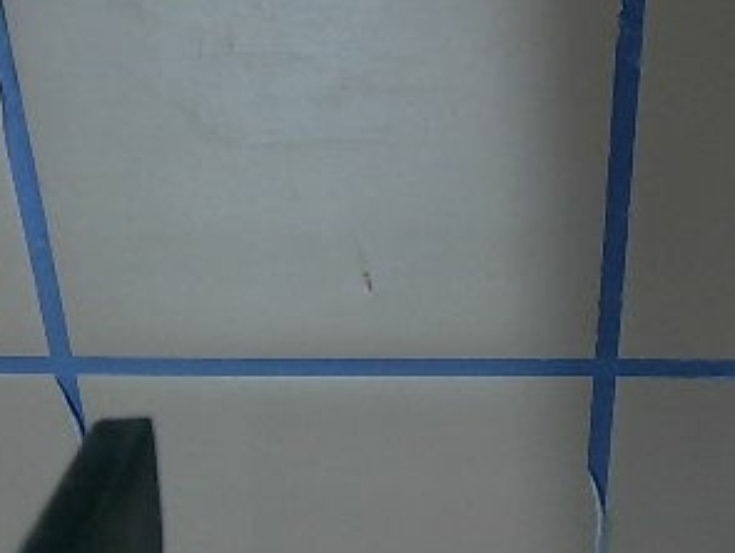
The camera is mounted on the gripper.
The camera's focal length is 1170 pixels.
In terms of depth, which comes first from the camera: the point at x=75, y=207 or the point at x=11, y=454?
A) the point at x=11, y=454 B) the point at x=75, y=207
Answer: B
Tell me the distance between the camera and the point at x=46, y=242.
A) 123cm B) 196cm C) 78cm D) 49cm
Answer: D
Tell me how far into the scene the point at x=586, y=105 sits, measured from the camera.
A) 44cm B) 338cm C) 86cm D) 171cm
Answer: A
What is the distance between the camera and the point at x=387, y=175?
A) 83cm B) 46cm C) 273cm D) 151cm
Answer: B
Camera-to-point at x=195, y=133 range?
A) 87cm B) 46cm C) 166cm
Answer: B
What's the spatial distance between the point at x=75, y=207 and the point at x=262, y=198?
A) 15cm B) 8cm C) 11cm D) 5cm
Answer: B
